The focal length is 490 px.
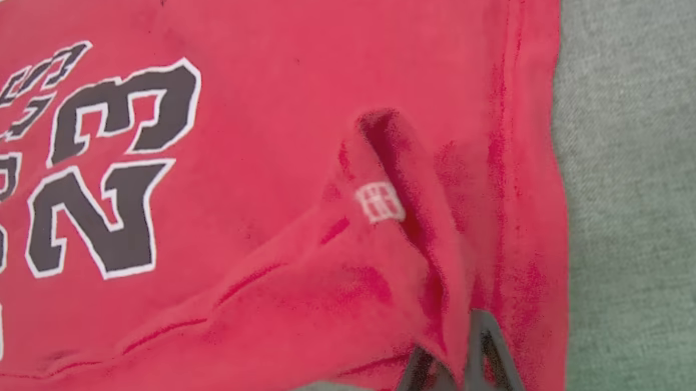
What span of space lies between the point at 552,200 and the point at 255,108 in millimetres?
104

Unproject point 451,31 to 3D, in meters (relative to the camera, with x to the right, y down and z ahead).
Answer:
(0.031, -0.049, 0.148)

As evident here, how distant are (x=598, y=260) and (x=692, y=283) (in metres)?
0.022

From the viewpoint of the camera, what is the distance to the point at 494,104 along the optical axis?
0.438 ft

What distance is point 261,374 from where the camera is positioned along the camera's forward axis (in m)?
0.141

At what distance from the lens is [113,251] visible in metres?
0.187

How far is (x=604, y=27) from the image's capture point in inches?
5.32

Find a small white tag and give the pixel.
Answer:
(379, 202)

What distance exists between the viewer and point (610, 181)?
0.388ft

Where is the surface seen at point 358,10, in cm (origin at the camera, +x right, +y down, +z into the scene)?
(0.4, -6.1, 17.0)

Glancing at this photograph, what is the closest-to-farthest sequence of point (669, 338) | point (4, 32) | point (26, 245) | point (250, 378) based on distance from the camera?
point (669, 338) < point (250, 378) < point (26, 245) < point (4, 32)

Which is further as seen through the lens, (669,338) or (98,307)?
(98,307)

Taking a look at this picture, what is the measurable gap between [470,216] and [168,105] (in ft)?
0.426

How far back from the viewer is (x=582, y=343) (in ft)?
0.358

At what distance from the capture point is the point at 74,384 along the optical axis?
6.90 inches

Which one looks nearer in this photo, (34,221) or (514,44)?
(514,44)

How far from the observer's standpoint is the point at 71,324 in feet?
0.618

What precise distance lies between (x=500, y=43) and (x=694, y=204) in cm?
6.9
